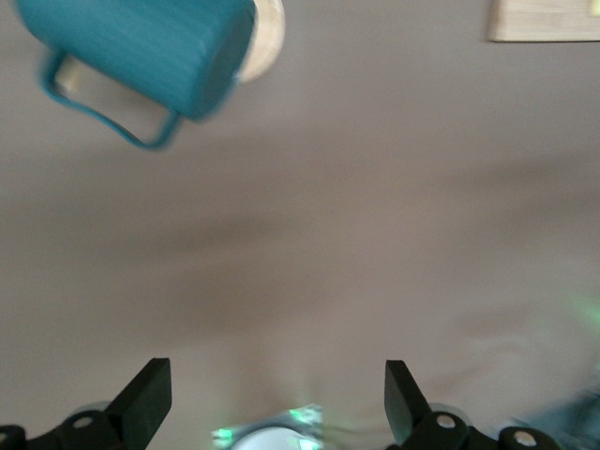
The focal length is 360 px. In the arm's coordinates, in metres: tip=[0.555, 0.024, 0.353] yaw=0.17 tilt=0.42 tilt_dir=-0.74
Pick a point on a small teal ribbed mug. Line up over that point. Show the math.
Small teal ribbed mug: at (178, 51)
Going straight down, the gripper lands at: (222, 171)
Gap right in the picture ≈ -0.028 m
Gap up in the picture ≈ 0.134 m
Picture right, in the arm's axes = (cos(yaw), sin(yaw)) = (cos(0.17), sin(0.17)) = (0.986, 0.169)
Picture up, in the arm's axes = (-sin(yaw), cos(yaw)) = (-0.169, 0.986)
Move = gap right · picture right + gap up · picture up = -0.028 · (0.986, 0.169) + 0.134 · (-0.169, 0.986) = (-0.050, 0.127) m
Goal = tip + move = (0.555, 0.024) + (-0.050, 0.127) = (0.505, 0.151) m
Distance to move = √((-0.050)² + 0.127²) = 0.136 m
Lined up before the move (within 0.02 m)? 0.136 ≥ 0.02, so no
